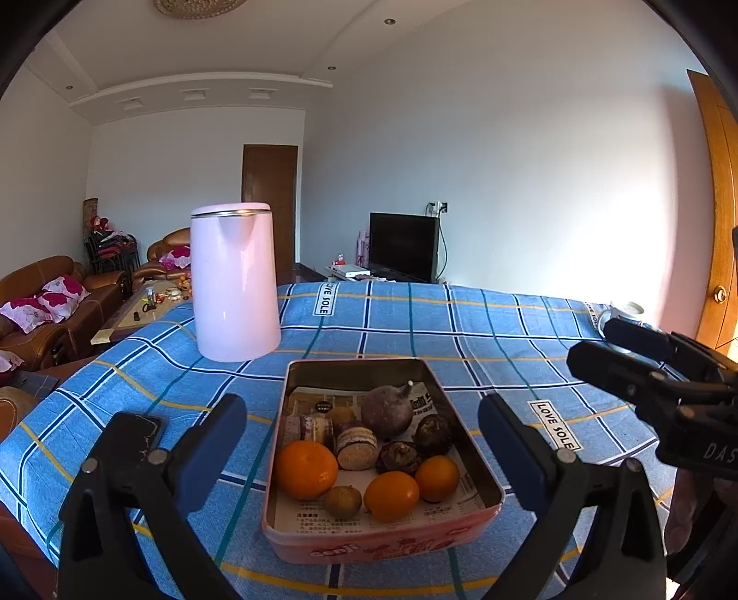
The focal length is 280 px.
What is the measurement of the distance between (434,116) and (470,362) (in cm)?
198.2

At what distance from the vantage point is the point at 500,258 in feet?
4.802

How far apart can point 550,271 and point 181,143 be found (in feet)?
14.921

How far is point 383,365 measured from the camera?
30.7cm

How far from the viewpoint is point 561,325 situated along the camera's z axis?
0.489m

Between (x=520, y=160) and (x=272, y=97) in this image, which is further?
(x=272, y=97)

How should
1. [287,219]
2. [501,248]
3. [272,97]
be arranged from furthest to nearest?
[287,219], [272,97], [501,248]

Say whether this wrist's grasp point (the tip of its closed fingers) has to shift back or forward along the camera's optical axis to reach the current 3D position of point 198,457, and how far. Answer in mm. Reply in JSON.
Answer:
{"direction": "back", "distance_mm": 64}

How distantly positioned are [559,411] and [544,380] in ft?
0.248

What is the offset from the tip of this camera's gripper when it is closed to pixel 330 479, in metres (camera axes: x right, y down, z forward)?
(-0.021, 0.081, 0.044)

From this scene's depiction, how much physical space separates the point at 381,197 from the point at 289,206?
235.8 centimetres

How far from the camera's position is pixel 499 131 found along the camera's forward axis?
123.6 cm

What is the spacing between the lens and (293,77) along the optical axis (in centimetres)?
256.2

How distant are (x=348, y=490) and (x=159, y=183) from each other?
445.2 centimetres

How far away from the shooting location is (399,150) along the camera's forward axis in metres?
2.034

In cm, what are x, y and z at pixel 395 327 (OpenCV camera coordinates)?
(5.8, 2.0, 48.0)

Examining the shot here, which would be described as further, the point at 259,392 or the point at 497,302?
the point at 497,302

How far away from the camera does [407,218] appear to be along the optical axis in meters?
1.839

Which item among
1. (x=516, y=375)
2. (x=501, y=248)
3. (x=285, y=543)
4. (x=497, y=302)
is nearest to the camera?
(x=285, y=543)

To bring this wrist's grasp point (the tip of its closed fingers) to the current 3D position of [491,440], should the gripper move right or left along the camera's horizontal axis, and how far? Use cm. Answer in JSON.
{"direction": "right", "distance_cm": 5.0}

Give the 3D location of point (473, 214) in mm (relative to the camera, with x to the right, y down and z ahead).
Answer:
(694, -630, 1573)

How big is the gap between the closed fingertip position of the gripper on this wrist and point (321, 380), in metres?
0.185

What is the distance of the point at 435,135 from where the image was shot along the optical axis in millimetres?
1670

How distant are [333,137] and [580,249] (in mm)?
3068

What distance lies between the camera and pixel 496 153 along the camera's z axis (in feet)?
4.287

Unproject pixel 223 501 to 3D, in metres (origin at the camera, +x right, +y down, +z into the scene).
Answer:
(-0.106, 0.143, 0.165)

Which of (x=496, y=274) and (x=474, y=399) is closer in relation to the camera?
(x=474, y=399)
